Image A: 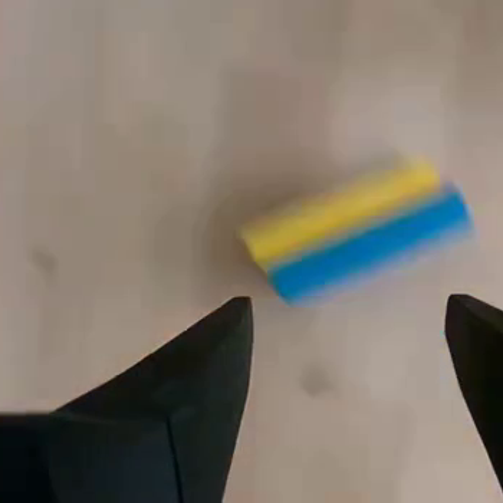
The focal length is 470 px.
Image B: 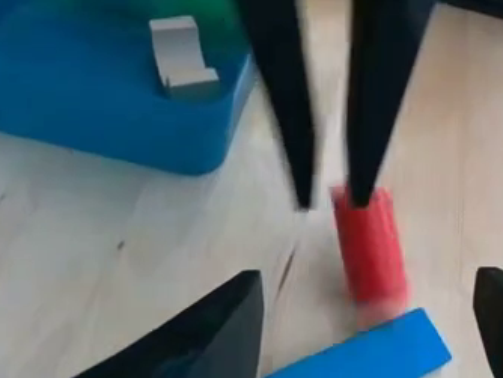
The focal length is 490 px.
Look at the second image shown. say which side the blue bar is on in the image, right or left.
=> right
